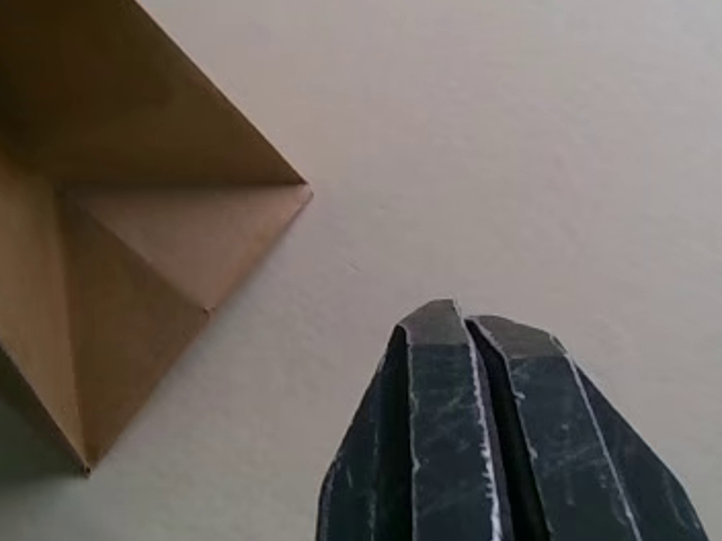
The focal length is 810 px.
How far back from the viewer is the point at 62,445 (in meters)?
0.150

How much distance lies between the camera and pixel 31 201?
0.162 m

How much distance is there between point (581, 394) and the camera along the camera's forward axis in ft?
0.231

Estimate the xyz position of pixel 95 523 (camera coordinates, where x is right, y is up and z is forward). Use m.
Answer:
(-0.048, -0.046, 0.150)

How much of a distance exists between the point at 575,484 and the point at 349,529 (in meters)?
0.018

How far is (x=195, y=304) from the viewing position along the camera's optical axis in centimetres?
16.4

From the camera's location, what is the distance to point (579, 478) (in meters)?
0.063

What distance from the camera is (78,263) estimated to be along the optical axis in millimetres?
168

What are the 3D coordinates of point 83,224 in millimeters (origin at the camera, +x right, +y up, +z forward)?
(-58, 10, 171)

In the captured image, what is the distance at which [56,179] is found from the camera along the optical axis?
17.4 centimetres

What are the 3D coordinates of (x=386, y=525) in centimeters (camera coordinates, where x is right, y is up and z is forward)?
(0.2, -1.9, 6.2)

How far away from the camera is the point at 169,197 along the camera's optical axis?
0.566 feet

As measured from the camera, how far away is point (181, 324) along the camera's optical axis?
0.540ft
